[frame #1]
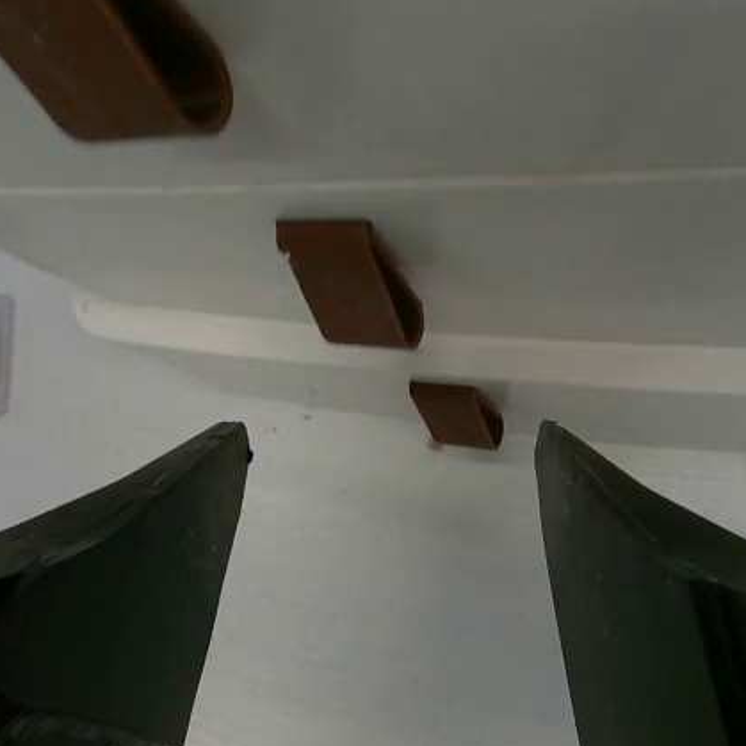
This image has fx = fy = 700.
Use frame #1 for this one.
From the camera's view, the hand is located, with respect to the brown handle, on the right.
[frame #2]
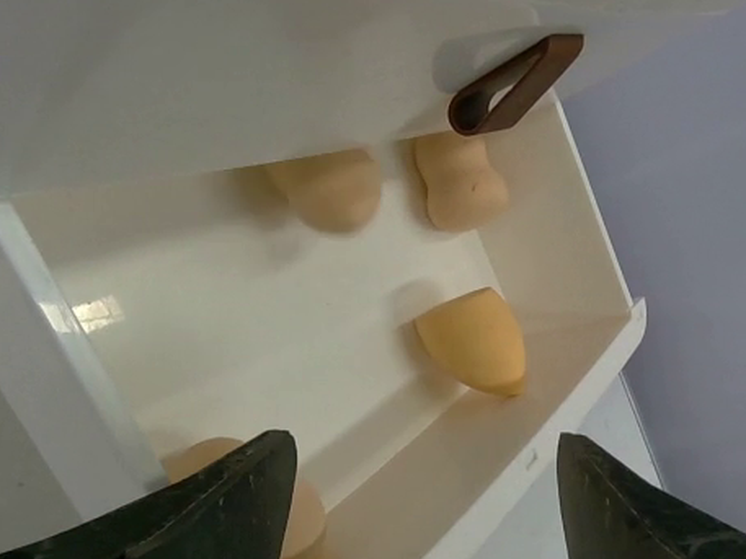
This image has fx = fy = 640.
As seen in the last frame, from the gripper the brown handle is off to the right.
